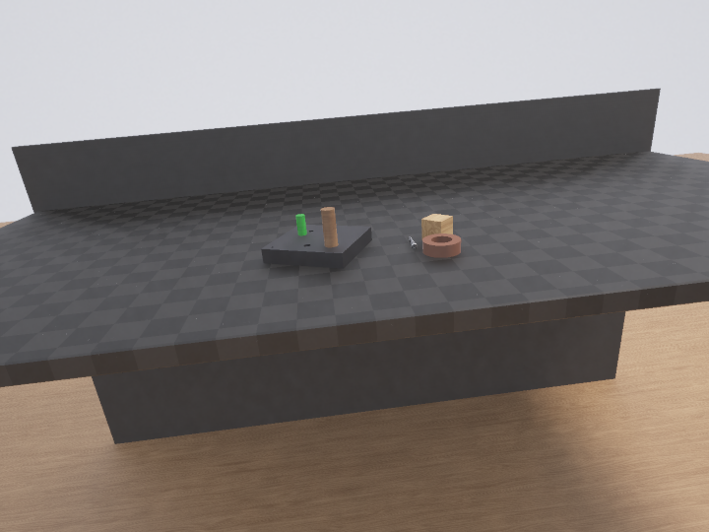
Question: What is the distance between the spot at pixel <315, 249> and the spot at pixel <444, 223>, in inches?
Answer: 8.4 in

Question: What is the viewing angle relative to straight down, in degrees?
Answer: 69°

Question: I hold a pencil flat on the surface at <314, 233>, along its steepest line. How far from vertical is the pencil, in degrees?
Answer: 90°

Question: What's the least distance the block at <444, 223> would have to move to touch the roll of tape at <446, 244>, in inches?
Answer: 0.2 in

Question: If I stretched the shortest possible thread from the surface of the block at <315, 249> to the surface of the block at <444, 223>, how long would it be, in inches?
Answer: 3.4 in

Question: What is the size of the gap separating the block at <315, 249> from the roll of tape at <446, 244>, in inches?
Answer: 3.8 in

